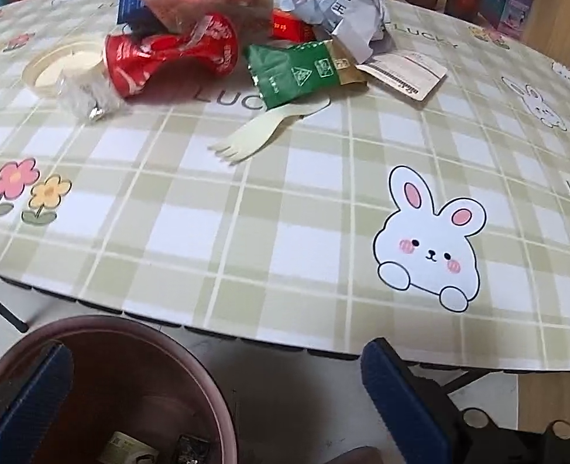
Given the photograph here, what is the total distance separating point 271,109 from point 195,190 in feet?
0.269

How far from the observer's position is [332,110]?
26.4cm

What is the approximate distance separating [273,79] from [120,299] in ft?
0.606

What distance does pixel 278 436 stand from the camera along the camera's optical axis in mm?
559

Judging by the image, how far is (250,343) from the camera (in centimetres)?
16.2

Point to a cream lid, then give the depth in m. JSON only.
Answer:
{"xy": [59, 63], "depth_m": 0.287}

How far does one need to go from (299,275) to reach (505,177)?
19.5 cm

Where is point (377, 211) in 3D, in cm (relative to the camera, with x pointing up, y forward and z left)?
(1.2, 20.9, -5.5)

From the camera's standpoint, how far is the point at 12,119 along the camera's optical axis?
0.773 ft

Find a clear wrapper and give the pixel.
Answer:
(89, 92)

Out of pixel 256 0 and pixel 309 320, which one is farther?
pixel 256 0

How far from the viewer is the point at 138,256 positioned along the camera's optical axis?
0.175 metres

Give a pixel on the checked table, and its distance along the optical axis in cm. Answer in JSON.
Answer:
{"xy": [277, 244], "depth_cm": 18.8}

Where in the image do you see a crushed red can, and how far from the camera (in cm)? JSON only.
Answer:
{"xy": [170, 55], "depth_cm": 21.0}

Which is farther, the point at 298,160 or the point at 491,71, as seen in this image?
the point at 491,71

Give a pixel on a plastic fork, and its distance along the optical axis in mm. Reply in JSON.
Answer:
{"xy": [264, 132], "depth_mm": 231}

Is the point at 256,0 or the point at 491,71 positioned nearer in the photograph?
the point at 256,0

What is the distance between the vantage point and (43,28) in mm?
360

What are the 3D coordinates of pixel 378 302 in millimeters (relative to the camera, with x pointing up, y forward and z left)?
(-35, 175, -48)

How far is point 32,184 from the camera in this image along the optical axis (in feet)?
0.643

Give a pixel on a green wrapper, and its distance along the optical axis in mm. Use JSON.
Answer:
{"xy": [300, 70], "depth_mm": 247}

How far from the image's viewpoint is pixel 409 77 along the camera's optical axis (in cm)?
28.8

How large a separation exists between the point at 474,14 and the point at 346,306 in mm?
672
